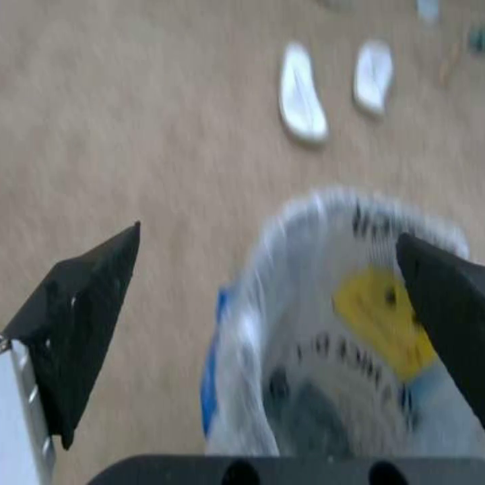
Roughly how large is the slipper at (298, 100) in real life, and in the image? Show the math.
Real size ≈ 19.9 cm
Edge pixels: (285, 49), (310, 142)
Size in the image = √((310 − 285)² + (142 − 49)²) = 96 px
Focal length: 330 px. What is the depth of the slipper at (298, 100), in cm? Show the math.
Depth = focal length × real size ÷ size in the image = 330 × 19.9 ÷ 96 = 68.4 cm
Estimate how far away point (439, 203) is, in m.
0.620
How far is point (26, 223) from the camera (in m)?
0.432
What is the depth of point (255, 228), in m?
0.504
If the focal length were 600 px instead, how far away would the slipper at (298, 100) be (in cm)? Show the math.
Depth = focal length × real size ÷ size in the image = 600 × 19.9 ÷ 96 = 124.4 cm
